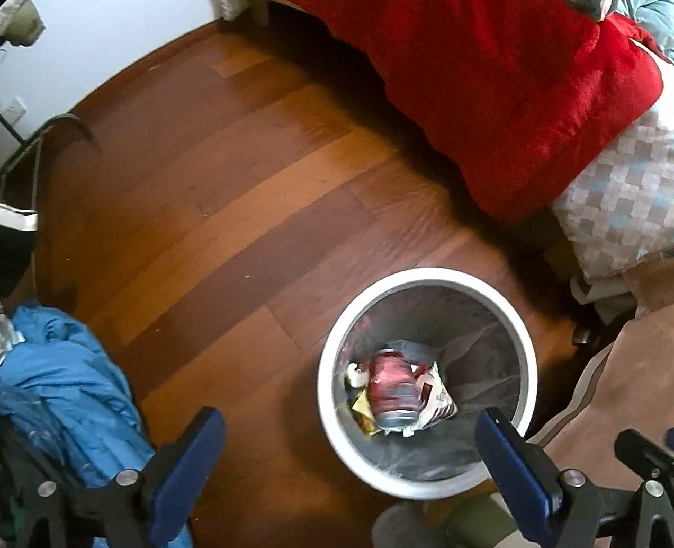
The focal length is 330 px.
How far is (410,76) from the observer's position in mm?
561

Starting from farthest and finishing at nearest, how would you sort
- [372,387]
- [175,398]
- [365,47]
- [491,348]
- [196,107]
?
[196,107] → [365,47] → [175,398] → [372,387] → [491,348]

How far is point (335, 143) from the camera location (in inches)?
29.14

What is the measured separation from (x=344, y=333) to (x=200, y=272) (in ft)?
1.381

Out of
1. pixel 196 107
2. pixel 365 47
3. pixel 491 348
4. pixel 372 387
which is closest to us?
pixel 491 348

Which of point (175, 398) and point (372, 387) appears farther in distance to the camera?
point (175, 398)

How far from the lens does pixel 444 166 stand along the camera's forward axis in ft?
2.375

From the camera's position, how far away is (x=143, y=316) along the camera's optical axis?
1.914 ft

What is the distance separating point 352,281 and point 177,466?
1.805 ft

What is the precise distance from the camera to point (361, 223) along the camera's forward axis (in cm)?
66.2

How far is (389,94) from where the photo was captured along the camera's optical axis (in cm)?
64.4

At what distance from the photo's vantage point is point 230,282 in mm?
611

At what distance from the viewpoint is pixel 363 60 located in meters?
0.881

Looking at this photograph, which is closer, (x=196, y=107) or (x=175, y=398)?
(x=175, y=398)

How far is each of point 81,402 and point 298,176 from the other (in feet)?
1.996

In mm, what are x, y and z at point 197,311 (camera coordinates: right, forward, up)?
(-271, 589, -67)

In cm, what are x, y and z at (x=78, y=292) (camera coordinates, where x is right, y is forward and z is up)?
(-61.9, 60.0, -1.9)

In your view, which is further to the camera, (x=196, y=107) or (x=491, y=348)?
(x=196, y=107)

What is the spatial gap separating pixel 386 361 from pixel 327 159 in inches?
19.05

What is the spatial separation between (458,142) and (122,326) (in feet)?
2.563

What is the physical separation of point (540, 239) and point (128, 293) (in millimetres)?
922

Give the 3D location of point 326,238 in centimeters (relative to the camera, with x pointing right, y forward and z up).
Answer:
(-2.0, 64.7, 7.0)

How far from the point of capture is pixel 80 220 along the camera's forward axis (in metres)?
0.670
